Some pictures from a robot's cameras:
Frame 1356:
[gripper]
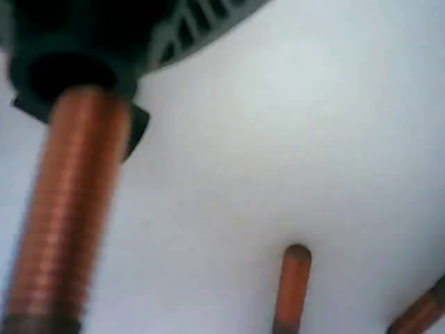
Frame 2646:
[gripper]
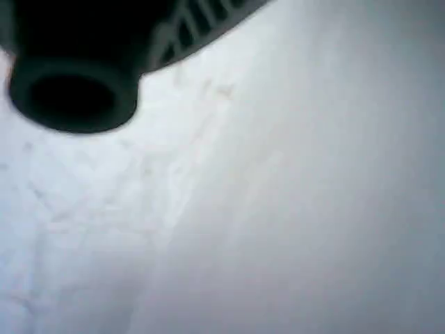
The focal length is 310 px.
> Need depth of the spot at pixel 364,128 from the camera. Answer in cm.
Looks like 22.4cm.
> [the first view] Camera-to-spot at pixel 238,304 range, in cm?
18.3cm or so.
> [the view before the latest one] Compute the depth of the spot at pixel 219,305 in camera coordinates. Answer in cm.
The depth is 18.2cm.
